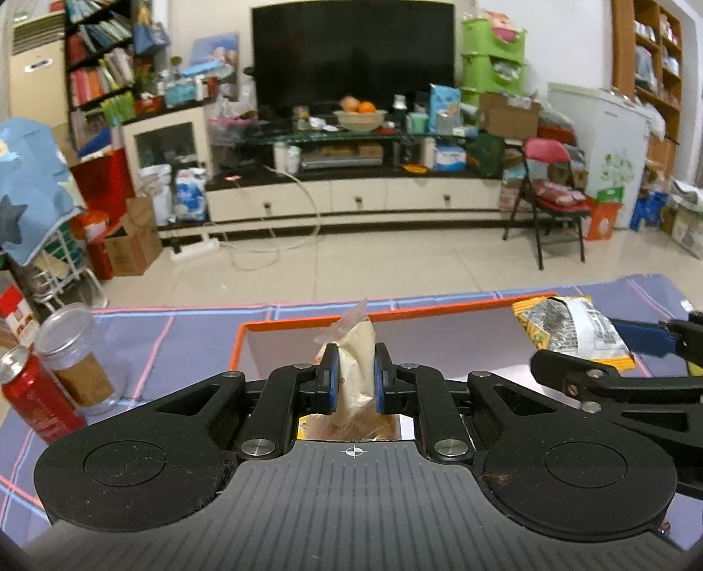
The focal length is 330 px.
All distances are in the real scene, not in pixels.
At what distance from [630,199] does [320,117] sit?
192.2 centimetres

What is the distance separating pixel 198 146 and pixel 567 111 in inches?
79.23

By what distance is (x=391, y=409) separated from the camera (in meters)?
0.10

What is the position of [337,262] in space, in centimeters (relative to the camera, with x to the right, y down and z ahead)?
(-8.3, -4.9, 129.3)

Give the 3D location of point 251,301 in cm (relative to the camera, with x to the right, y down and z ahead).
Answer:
(-37.1, 9.0, 110.0)

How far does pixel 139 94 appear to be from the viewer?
126.9cm

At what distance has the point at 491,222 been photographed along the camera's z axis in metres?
1.57

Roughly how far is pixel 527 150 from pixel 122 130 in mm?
1937

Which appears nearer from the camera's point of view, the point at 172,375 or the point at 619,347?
the point at 619,347

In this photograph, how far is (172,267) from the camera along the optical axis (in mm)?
1289

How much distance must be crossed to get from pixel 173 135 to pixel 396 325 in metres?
1.60

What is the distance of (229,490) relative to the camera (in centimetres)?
4.8

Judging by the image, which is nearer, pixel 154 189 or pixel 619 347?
pixel 619 347

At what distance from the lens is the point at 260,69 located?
1.36 meters

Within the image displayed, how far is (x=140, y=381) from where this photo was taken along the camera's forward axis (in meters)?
0.31

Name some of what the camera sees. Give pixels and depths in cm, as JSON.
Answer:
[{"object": "checked tablecloth", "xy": [184, 333], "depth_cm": 38.3}, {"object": "beige snack packet", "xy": [358, 369], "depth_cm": 13.0}, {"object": "yellow-and-silver chip bag", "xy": [571, 331], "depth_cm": 15.0}, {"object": "orange box", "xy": [307, 323], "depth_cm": 25.8}]

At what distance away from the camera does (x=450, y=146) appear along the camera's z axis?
138.7 cm

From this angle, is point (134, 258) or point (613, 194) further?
point (613, 194)
